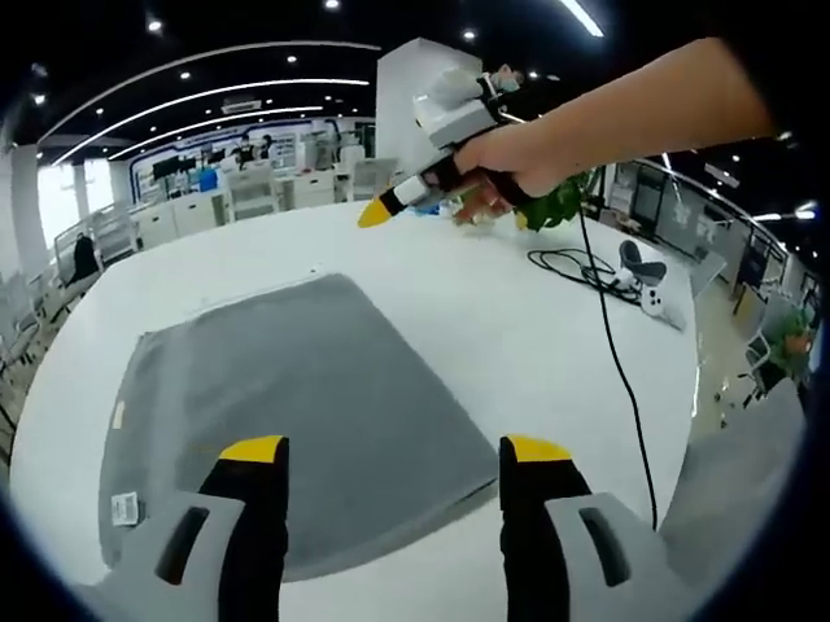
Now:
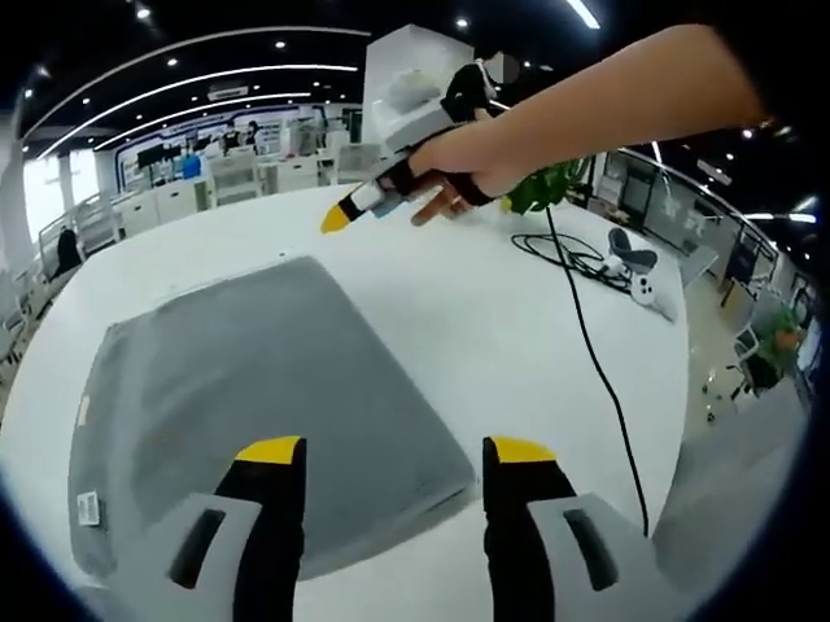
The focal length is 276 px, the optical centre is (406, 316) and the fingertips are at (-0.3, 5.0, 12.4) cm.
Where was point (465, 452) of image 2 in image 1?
[495, 451]
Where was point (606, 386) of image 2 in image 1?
[628, 391]
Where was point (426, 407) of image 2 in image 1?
[459, 412]
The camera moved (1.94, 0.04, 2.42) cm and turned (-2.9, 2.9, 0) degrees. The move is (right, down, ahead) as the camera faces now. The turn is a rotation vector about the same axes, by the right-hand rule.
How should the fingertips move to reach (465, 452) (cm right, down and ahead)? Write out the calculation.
Match in image 1: (495, 451)
Lens distortion: too large to triangulate
Depth: about 17.9 cm
Right of the camera: about 4.3 cm
Down from the camera: about 9.9 cm
Offset = (right, down, depth) - fingertips = (4.3, 9.9, 17.9) - (-0.3, 5.0, 12.4) = (4.6, 4.9, 5.5) cm
Between the fingers? no
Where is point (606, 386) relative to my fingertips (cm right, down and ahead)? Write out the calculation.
Match in image 1: (628, 391)
Lens distortion: too large to triangulate
Depth: about 23.7 cm
Right of the camera: about 22.1 cm
Down from the camera: about 7.8 cm
Offset = (right, down, depth) - fingertips = (22.1, 7.8, 23.7) - (-0.3, 5.0, 12.4) = (22.4, 2.8, 11.3) cm
Between the fingers? no
